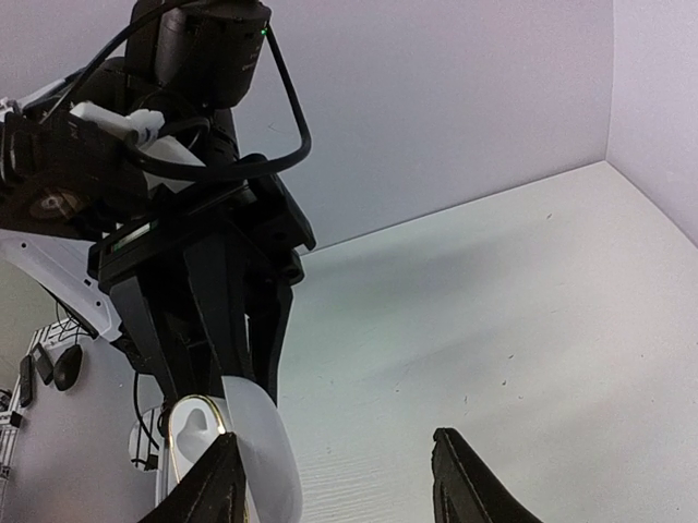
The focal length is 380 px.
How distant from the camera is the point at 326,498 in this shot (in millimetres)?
347

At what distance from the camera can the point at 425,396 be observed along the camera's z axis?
0.401 m

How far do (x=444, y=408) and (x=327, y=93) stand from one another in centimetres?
41.3

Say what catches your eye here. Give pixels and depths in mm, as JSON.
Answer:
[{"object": "lid", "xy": [266, 453], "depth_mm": 93}]

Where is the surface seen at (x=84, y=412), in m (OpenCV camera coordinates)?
(-0.445, 0.260, 0.509)

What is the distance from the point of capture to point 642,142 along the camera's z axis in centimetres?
46.8

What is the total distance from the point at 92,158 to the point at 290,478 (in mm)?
109

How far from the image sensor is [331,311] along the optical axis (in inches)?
20.95

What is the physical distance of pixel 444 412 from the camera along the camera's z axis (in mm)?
381

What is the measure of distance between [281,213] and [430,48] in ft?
1.327

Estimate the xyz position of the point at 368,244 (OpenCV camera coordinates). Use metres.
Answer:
(0.043, -0.028, 0.605)

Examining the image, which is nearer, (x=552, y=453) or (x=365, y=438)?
(x=552, y=453)

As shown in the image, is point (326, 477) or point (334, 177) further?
point (334, 177)

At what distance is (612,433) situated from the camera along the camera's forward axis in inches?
11.61

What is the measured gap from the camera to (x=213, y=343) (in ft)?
0.419

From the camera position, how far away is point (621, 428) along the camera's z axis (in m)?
0.293

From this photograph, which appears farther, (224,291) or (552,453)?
(552,453)

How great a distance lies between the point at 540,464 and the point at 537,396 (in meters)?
0.079
